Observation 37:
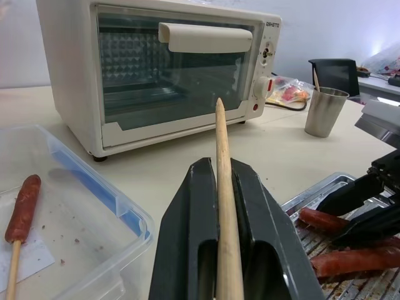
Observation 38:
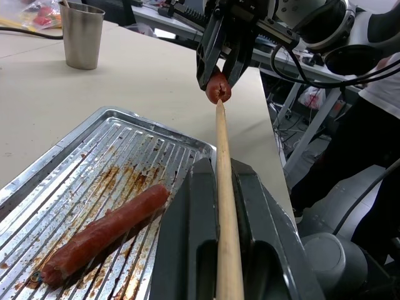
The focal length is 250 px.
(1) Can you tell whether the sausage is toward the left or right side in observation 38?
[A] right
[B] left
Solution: B
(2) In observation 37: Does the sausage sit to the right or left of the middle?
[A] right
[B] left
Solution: B
